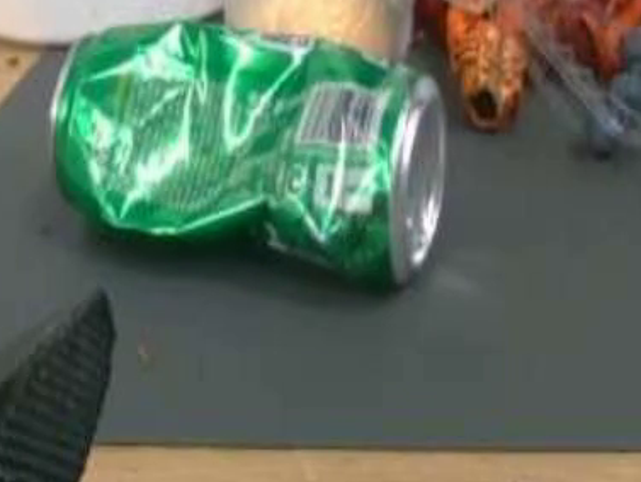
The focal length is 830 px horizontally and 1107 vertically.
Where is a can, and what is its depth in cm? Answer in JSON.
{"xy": [192, 130], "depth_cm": 30.5}
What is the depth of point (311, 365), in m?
0.266
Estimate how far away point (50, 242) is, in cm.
32.0
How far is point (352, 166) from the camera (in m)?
0.275
